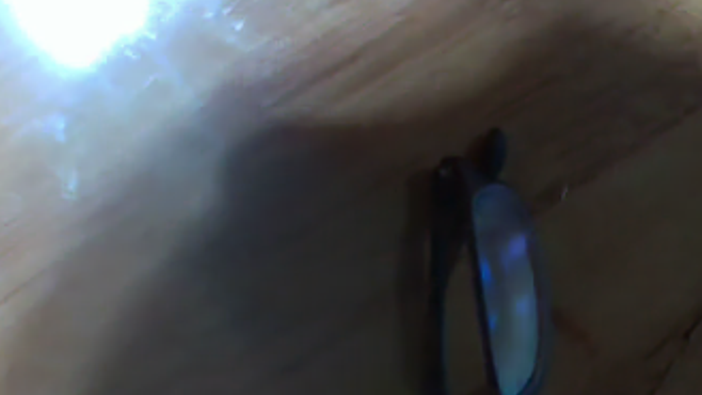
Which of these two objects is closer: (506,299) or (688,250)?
(506,299)

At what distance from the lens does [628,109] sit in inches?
8.82

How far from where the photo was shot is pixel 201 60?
0.678ft

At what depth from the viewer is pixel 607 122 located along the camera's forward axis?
0.733 feet

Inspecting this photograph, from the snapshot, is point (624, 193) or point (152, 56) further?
point (624, 193)

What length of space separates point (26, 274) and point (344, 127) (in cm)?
7.6

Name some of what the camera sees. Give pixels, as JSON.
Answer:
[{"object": "glasses", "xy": [493, 297]}]

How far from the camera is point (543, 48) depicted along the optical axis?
218 millimetres

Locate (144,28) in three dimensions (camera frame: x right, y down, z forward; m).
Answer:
(-0.044, -0.036, 0.204)

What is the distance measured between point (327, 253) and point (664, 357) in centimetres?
8.7

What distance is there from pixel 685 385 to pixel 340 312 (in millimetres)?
88

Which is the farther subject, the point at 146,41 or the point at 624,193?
the point at 624,193

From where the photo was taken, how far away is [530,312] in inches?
8.37

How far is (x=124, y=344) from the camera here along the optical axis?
0.699ft

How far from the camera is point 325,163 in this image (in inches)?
8.44

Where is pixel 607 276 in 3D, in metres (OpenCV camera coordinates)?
(0.061, 0.019, 0.229)

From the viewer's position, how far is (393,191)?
0.715ft

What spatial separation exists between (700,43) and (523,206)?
0.056 metres
